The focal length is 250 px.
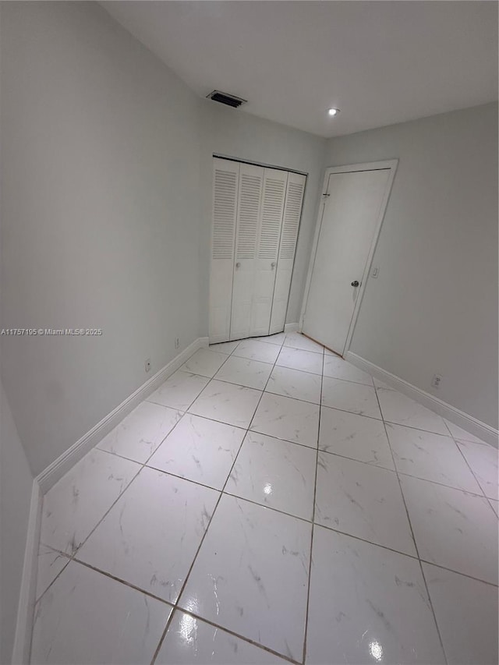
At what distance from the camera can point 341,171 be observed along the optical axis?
2746 mm

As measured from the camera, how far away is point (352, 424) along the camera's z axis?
6.75ft

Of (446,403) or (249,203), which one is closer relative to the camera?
(446,403)

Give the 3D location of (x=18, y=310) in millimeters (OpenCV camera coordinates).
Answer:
(-1020, -96, 1101)

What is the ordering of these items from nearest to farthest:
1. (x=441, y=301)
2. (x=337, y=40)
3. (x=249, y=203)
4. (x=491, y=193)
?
(x=337, y=40)
(x=491, y=193)
(x=441, y=301)
(x=249, y=203)

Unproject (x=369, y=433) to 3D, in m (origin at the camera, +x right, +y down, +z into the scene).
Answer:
(0.95, 0.80, 1.97)

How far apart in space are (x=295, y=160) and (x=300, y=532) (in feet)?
10.7

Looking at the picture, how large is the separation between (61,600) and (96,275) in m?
1.51

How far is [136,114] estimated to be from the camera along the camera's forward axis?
1.56 metres

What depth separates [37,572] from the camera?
1075 mm

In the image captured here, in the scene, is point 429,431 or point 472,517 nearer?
point 472,517

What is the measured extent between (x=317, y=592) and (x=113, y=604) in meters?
0.86

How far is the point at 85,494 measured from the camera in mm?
1398

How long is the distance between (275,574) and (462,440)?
5.92 ft

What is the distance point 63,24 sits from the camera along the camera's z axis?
1089 mm

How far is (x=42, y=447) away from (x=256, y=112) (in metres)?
3.04

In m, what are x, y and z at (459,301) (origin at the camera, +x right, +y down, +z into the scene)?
(1.70, -0.25, 2.02)

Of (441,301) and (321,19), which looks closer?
(321,19)

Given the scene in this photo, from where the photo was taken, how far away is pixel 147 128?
5.47 ft

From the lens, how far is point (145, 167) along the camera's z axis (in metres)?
1.71

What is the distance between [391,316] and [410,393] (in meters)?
0.77

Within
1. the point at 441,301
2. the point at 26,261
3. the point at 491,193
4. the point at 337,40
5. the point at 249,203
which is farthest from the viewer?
the point at 249,203

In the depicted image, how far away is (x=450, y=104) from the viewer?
1.81 meters
